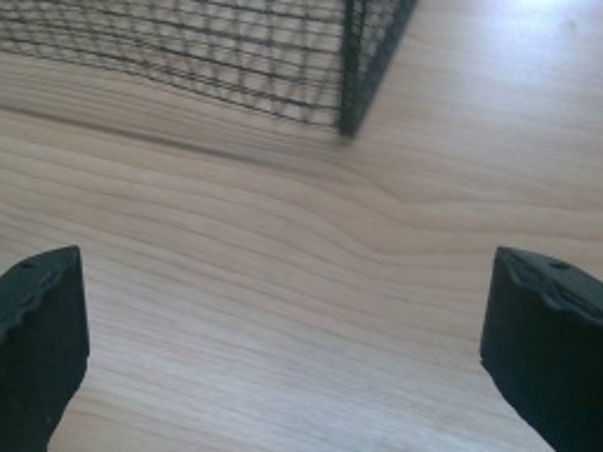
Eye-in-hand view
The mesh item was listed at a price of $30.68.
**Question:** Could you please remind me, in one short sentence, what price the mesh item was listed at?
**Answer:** The mesh item was listed at $30.68.

**Question:** Which of the basket at <354, 43> or pixel <161, 34> is the shorter distance from the camera? Reply in plain English.
**Answer:** The basket at <354, 43>.

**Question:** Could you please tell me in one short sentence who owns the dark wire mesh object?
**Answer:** I can't tell from the photo who owns it.

**Question:** Pixel <514, 12> is how far from the camera (centimetres)? Roughly is fine. Reply in plain English.
**Answer:** Roughly 27 centimetres.

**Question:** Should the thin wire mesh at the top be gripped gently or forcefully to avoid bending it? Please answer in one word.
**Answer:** Gently

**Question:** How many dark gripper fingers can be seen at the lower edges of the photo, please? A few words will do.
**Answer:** Two gripper fingers

**Question:** How much distance separates the camera from pixel <3, 31> (centimetres)? Roughly is fine. Reply in plain English.
**Answer:** Its depth is about 28 centimetres.

